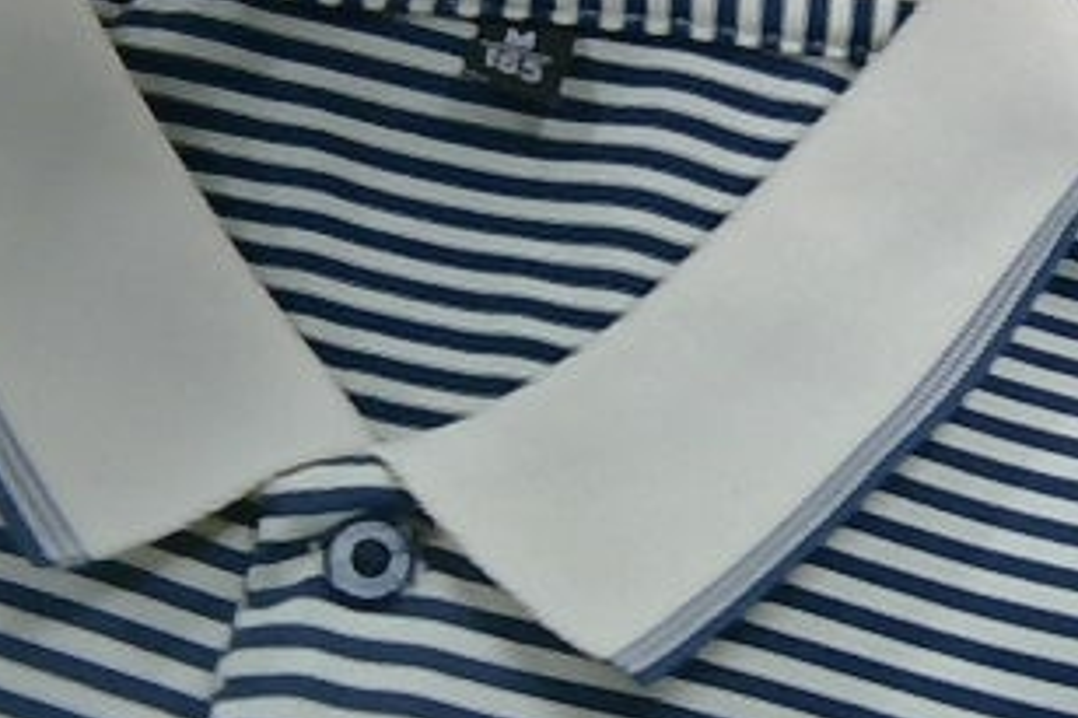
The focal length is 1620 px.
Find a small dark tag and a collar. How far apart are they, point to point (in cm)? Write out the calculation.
Small dark tag: at (516, 54), depth ~ 23.2 cm
Collar: at (127, 387), depth ~ 21.2 cm
Gap across the image ~ 6.8 cm
Depth gap = 23.2 - 21.2 = 2.0 cm
Straight-line distance = sqrt(gap across the image**2 + depth gap**2) = sqrt(6.8**2 + 2.0**2) = 7.1 cm
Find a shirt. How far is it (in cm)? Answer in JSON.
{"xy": [516, 593], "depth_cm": 20.1}
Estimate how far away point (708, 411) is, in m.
0.212
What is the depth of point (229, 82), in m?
0.233
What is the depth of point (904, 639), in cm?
20.6
